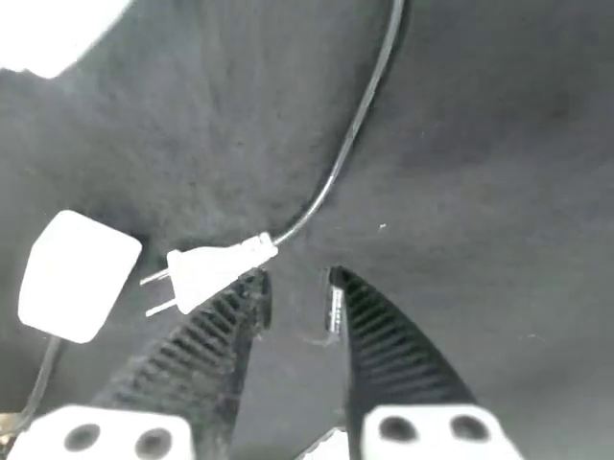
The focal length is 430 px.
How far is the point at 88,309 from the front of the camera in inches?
6.72

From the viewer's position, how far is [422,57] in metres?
0.125

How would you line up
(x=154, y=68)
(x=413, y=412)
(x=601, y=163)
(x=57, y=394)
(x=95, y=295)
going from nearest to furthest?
(x=413, y=412), (x=154, y=68), (x=601, y=163), (x=95, y=295), (x=57, y=394)

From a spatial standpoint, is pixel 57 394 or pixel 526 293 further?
pixel 57 394

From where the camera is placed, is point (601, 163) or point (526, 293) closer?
point (601, 163)

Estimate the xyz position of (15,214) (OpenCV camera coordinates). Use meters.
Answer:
(-0.102, -0.004, 0.155)

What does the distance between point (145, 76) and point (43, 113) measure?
35 mm

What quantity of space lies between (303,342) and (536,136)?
0.413 feet

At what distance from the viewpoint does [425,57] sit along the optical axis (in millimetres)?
125

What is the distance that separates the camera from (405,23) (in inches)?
4.73

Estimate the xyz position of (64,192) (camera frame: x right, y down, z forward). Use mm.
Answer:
(-81, -11, 150)

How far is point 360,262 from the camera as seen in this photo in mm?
171

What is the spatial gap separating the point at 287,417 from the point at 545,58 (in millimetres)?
204

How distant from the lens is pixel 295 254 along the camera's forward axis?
0.168 m

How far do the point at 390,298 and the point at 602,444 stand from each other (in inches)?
7.53

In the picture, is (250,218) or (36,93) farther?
(250,218)

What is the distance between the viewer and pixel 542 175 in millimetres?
149

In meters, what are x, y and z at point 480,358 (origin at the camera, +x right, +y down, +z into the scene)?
(0.085, 0.064, 0.208)

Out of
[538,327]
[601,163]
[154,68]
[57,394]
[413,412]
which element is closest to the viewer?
[413,412]

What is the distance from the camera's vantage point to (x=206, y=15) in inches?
4.66

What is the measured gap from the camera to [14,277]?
17.3 centimetres

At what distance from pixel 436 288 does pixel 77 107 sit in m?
0.146

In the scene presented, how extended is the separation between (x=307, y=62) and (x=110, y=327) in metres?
0.141
